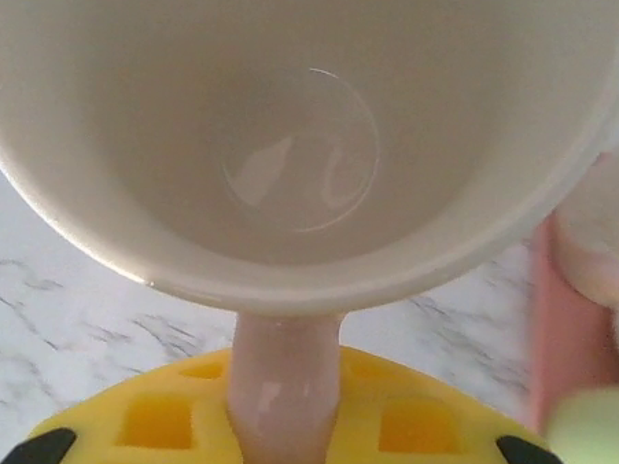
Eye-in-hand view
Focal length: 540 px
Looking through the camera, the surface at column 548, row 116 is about 7.3cm away.
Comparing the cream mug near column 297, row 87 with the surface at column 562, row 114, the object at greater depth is the cream mug near column 297, row 87.
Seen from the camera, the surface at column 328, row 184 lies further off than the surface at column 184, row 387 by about 5.4cm.
